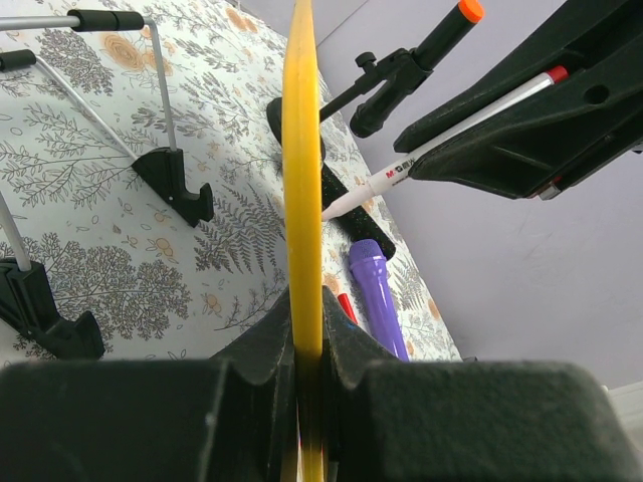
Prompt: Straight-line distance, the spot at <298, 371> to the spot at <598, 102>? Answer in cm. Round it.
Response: Roughly 17 cm.

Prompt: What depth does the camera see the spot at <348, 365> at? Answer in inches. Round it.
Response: Looks like 3 in.

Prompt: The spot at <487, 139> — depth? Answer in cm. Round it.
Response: Roughly 17 cm.

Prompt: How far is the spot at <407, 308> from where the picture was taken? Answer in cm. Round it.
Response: It's 64 cm away.

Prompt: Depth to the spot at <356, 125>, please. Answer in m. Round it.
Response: Looks like 0.61 m.

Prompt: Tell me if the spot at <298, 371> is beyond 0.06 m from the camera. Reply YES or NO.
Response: YES.

